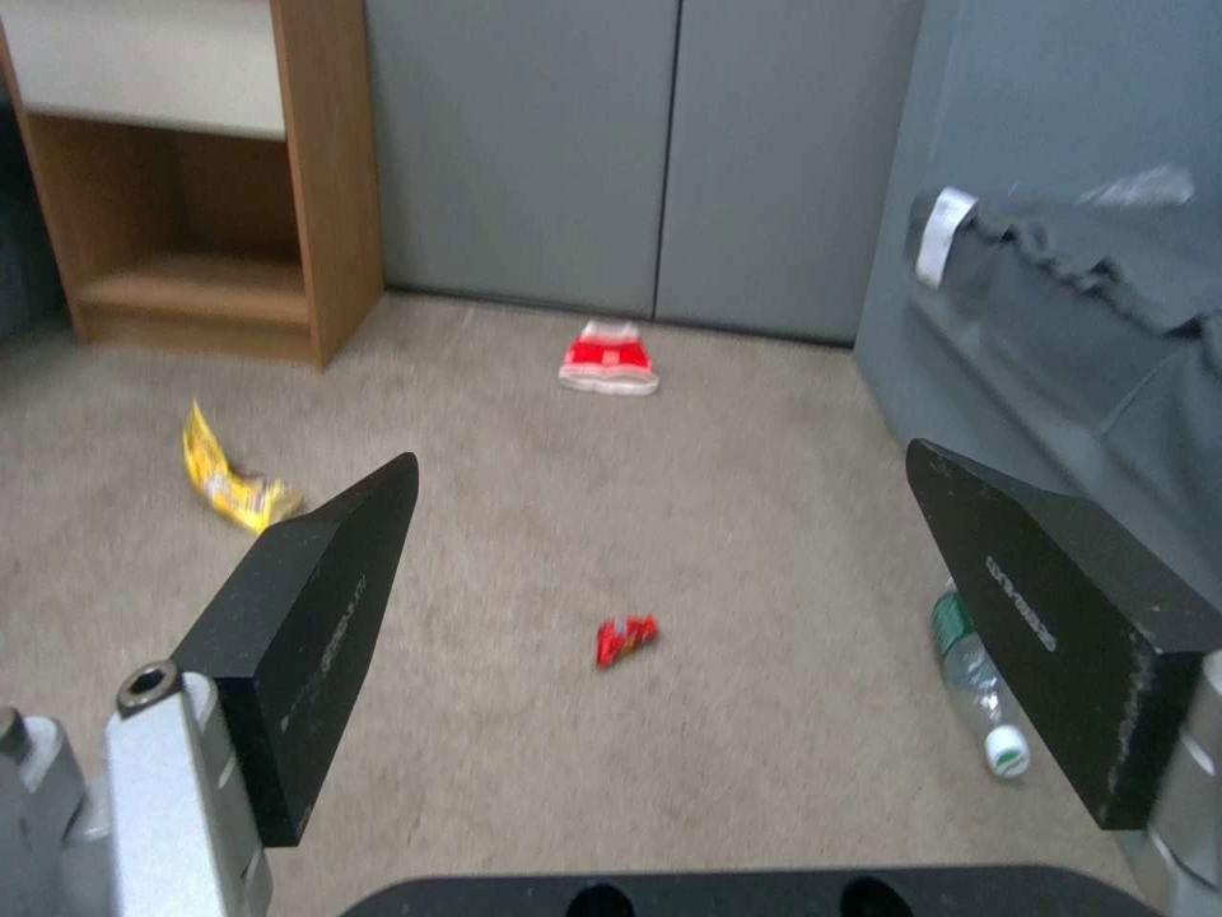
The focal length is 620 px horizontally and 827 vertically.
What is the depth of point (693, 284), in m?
1.159
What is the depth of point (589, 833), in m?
0.459
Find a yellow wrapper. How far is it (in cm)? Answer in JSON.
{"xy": [248, 501], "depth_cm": 68.2}
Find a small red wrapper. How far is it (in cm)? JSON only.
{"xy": [621, 634], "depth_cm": 59.2}
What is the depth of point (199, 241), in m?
1.107
